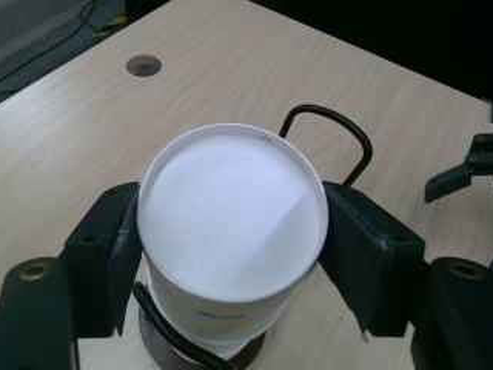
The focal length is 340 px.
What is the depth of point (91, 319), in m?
0.073
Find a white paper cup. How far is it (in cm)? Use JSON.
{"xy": [234, 211], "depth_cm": 9.0}
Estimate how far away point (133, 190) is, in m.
0.097
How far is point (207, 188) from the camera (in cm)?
9.3
